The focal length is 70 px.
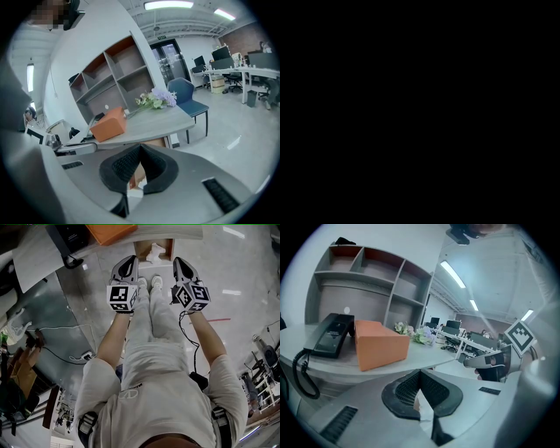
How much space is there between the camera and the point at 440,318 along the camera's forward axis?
4.37 m

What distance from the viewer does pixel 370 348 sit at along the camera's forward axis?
0.12 meters

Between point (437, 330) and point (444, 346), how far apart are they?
98.4 cm

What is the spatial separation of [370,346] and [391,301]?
18.83 inches

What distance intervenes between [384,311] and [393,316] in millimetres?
80

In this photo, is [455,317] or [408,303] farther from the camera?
[455,317]

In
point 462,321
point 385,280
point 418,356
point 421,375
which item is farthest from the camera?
point 462,321

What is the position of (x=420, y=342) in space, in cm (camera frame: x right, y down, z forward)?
(0.4, 4.6, 43.7)

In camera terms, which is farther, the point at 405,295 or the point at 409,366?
the point at 405,295

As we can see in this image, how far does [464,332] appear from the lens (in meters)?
2.82

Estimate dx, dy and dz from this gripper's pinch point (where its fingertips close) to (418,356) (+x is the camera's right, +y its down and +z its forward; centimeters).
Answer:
(-1.5, 3.3, 14.7)

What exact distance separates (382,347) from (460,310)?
5.69m

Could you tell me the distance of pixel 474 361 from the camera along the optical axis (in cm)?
13.4

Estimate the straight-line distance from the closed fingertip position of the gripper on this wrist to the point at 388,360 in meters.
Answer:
0.11

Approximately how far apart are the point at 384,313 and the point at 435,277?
2813 millimetres

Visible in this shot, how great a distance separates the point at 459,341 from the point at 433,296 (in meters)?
3.02

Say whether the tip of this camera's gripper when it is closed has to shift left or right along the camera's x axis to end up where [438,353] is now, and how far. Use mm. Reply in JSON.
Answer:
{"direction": "right", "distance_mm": 100}

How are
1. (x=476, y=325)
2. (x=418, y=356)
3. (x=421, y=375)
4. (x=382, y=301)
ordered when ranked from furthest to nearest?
(x=476, y=325)
(x=382, y=301)
(x=418, y=356)
(x=421, y=375)

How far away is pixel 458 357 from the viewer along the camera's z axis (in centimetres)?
220.5

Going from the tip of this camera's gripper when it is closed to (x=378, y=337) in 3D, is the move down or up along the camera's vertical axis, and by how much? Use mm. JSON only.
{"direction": "up", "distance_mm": 48}

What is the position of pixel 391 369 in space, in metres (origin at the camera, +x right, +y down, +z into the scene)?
(-0.074, 0.090, 0.151)

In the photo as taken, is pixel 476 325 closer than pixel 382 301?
No

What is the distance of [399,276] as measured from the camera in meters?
0.43

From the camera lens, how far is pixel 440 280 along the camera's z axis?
221.7 cm

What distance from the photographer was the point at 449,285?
235.2 cm

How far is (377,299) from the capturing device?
0.41 m

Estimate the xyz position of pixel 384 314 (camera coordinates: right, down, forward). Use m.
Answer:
(-0.287, -0.168, 0.473)
